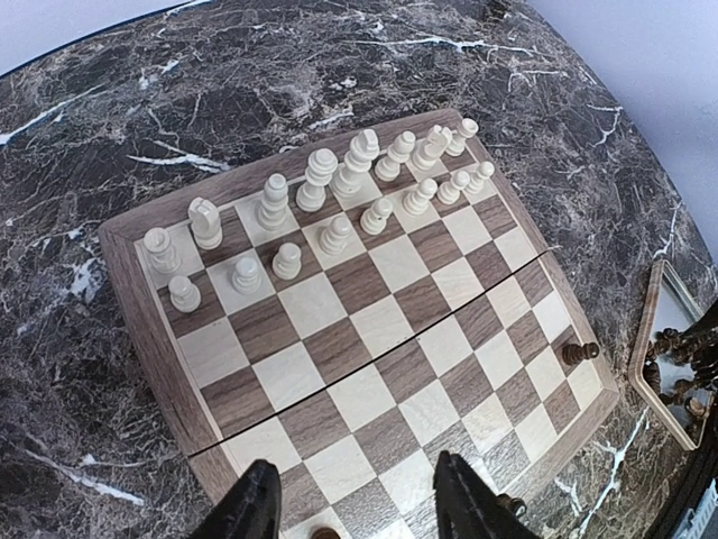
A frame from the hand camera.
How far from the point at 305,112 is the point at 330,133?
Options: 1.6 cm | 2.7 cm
2.7 cm
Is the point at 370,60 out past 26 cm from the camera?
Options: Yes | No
Yes
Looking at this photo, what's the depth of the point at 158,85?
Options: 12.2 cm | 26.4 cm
26.4 cm
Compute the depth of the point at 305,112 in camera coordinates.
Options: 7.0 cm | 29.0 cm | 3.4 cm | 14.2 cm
29.0 cm
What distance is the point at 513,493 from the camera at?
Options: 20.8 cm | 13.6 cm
20.8 cm
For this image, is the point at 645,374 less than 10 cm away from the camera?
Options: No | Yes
No
